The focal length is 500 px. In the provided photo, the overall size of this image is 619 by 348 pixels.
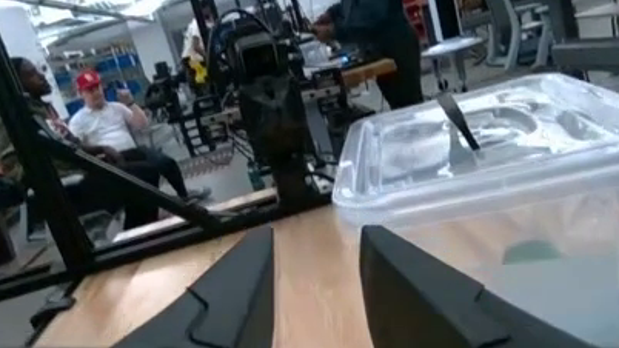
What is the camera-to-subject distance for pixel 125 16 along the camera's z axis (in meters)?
4.72

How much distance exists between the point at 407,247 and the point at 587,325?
26.9 cm

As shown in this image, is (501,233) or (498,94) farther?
(498,94)

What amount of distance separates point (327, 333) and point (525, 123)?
242mm

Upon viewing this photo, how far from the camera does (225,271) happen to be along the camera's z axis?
8.1cm

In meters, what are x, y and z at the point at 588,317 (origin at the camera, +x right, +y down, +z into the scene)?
(0.163, 0.084, 0.306)

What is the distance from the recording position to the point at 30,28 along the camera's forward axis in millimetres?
4518

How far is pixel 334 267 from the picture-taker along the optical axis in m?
0.57

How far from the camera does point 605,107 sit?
32.6 centimetres

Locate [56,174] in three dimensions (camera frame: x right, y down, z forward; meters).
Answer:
(-0.383, 0.001, 0.730)

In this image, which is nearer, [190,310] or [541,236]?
[190,310]

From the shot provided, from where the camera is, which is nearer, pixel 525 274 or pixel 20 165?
pixel 525 274

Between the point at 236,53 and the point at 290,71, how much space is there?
2.80 inches

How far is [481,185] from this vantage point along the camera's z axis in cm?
27.3

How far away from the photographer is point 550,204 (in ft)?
0.92

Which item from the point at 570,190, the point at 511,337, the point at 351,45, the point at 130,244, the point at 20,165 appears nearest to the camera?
the point at 511,337

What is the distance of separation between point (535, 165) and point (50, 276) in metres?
0.75

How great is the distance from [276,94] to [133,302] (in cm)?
32.1

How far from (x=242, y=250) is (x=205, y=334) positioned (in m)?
0.03

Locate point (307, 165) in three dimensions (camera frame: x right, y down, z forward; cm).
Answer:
(-0.5, -1.4, 79.9)

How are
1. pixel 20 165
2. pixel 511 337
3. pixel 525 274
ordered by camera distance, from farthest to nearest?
1. pixel 20 165
2. pixel 525 274
3. pixel 511 337

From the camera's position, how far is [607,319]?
0.31 metres

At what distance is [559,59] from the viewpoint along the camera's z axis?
2132 mm
